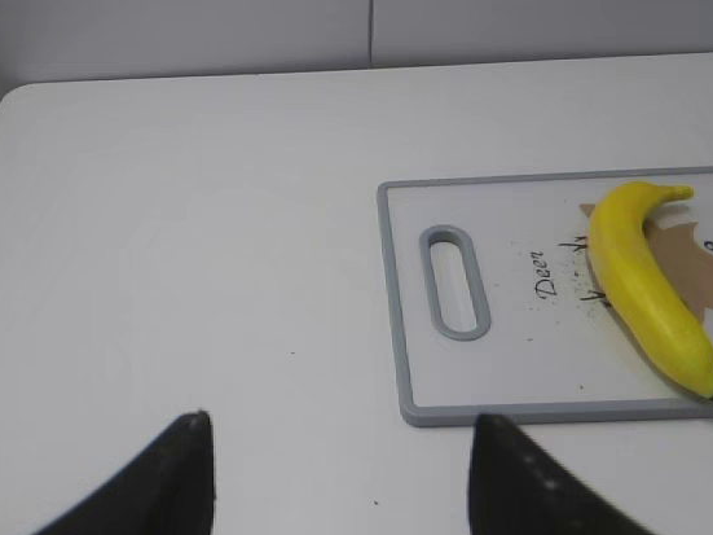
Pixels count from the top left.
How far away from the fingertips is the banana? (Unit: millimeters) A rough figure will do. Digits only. 341
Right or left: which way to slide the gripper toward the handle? right
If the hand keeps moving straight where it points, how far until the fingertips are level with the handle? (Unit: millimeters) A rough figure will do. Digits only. 377
